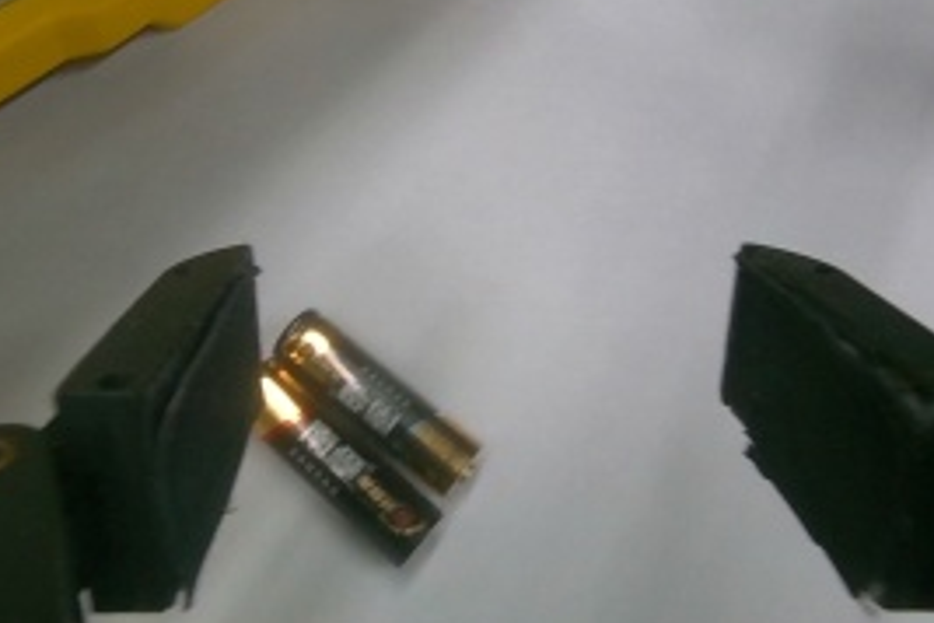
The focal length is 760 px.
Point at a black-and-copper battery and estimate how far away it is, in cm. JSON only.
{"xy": [355, 390], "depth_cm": 15.9}
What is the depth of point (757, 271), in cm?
9.4
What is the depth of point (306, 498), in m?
0.159
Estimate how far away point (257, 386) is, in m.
0.102
